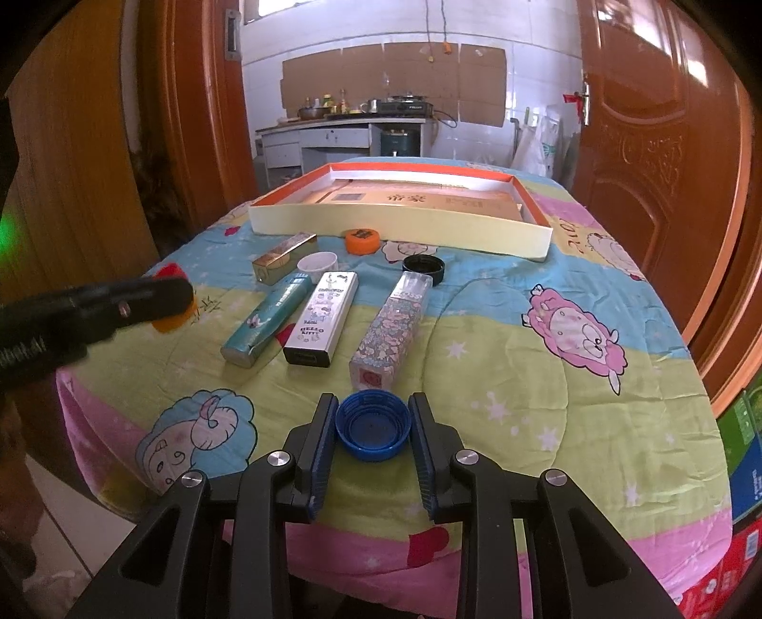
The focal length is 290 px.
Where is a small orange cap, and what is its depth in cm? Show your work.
Position in the image: (363, 240)
Edges: (345, 244), (380, 239)
Span in pixels = sqrt((380 - 345)^2 + (244 - 239)^2) = 35 px
Physical span: about 3.0 cm
Depth = focal length * physical span / span in pixels = 290 * 3.0 / 35 = 24.9 cm
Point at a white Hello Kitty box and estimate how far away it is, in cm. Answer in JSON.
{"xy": [321, 319], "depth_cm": 16.4}
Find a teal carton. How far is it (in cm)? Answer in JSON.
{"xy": [268, 321], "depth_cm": 16.6}
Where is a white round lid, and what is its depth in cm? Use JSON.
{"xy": [317, 262], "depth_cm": 21.7}
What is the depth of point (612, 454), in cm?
9.6
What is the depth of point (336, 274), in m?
0.201
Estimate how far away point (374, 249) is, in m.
0.245
